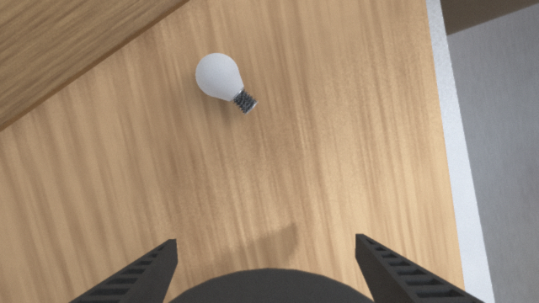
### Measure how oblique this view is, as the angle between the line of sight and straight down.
Approximately 13°

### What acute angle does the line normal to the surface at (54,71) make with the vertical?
Approximately 0°

